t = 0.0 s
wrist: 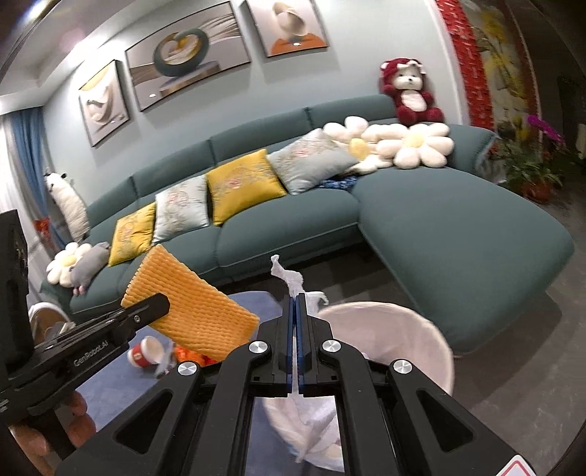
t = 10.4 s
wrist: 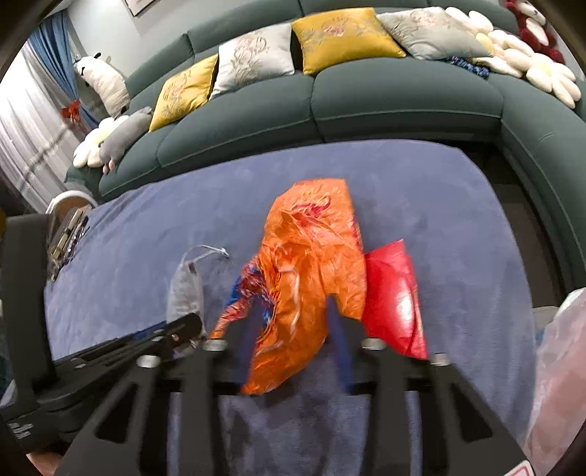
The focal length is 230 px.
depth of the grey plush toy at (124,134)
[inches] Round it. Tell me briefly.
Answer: About 36 inches from the camera.
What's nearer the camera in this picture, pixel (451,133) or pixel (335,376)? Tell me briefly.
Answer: pixel (335,376)
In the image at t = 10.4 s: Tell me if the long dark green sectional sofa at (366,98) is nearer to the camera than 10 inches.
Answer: No.
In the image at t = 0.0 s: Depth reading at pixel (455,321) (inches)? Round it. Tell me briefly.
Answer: 16 inches.
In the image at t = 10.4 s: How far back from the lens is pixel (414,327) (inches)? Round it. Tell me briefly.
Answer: Somewhere near 5 inches.
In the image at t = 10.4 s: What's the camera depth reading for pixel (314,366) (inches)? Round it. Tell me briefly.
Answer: I'd estimate 6 inches.
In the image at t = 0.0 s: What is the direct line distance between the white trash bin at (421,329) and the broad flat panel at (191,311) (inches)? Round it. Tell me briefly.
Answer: roughly 12 inches
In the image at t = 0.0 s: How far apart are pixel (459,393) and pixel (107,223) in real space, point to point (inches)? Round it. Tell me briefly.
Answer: Best guess: 97 inches.
